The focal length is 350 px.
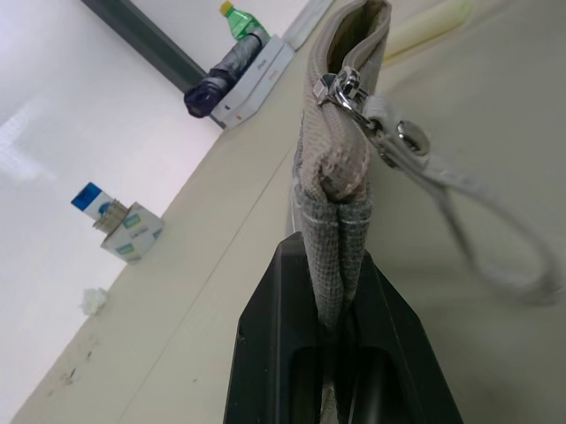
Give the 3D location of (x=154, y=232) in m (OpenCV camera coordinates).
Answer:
(-0.210, 0.030, 0.573)

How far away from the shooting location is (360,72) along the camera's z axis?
0.092m

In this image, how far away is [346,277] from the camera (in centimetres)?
6.2

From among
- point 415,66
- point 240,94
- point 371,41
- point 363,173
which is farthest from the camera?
point 240,94

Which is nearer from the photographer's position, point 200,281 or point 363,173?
point 363,173

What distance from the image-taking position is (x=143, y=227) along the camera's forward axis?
0.566 m

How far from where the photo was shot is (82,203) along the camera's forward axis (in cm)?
53.4

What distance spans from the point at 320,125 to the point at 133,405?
0.283 metres

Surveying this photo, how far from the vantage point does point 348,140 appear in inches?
2.38

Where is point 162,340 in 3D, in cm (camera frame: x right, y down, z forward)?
(-10.5, 11.0, 30.4)

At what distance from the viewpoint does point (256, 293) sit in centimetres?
7.0

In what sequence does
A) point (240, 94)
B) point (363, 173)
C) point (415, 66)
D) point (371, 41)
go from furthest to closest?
point (240, 94) → point (415, 66) → point (371, 41) → point (363, 173)

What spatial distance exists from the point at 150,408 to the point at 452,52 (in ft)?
1.053

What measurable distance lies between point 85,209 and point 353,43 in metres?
0.548

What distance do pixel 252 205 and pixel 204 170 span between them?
298 mm

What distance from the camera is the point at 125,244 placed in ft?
1.828

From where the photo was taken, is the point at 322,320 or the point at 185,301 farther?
the point at 185,301

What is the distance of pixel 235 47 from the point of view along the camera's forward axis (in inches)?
25.69

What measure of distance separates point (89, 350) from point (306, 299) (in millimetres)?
495

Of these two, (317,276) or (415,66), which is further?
(415,66)

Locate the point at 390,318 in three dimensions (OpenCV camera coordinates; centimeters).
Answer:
(1.9, 1.9, 6.3)

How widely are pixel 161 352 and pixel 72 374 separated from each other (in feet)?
0.798

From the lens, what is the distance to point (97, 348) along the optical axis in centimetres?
43.5
